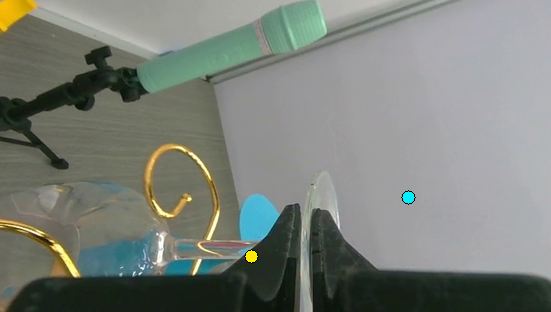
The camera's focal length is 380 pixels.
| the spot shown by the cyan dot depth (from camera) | 83 centimeters |
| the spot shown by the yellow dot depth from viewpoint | 9 centimeters |
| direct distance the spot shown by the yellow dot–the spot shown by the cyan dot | 80 centimeters |
